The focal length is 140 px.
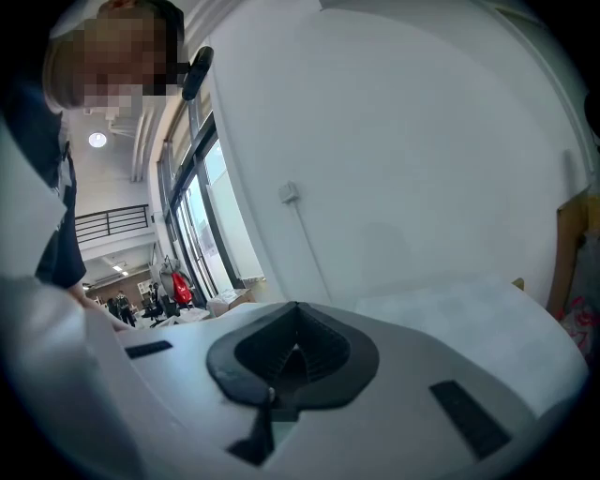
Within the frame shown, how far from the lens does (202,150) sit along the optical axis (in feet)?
4.945

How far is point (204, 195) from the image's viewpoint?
157.7 centimetres

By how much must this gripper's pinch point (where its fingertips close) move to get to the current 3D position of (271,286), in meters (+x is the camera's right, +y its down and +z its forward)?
(-0.170, 0.256, 0.740)

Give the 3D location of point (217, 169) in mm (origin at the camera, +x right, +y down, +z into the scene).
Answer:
(-992, -823, 1484)

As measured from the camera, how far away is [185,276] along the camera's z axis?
230.8 cm

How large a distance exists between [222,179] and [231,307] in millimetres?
1324

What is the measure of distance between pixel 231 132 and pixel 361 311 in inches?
48.06

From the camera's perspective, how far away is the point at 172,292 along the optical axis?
2.014 meters

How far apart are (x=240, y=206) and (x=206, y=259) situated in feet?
5.350

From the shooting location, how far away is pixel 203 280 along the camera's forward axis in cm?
208.1

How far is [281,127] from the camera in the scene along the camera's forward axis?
61.8 cm

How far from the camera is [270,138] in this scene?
25.99 inches

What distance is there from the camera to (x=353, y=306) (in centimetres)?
42.1

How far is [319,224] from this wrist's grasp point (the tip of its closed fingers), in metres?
0.550

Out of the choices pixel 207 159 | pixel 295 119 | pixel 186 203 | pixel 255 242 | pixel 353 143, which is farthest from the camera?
pixel 186 203

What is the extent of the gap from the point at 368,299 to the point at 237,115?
4.115ft

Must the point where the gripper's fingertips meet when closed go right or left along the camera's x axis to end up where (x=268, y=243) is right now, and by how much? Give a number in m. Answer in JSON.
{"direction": "left", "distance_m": 0.173}

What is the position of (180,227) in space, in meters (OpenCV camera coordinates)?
(-2.424, -0.196, 2.377)

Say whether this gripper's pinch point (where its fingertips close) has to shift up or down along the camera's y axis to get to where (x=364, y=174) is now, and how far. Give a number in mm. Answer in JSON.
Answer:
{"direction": "up", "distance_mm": 295}

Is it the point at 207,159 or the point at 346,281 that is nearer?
the point at 346,281

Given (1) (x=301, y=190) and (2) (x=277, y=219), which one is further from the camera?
(2) (x=277, y=219)

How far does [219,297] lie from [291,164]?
1344mm

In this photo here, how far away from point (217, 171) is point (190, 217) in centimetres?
103.9

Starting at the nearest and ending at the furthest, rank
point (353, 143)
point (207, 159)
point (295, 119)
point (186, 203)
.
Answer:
point (353, 143), point (295, 119), point (207, 159), point (186, 203)

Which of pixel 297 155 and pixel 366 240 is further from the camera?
pixel 297 155

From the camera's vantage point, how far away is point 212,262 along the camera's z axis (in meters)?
1.873

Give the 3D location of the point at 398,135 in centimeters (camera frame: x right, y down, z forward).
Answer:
(36.9, -37.9, 39.5)
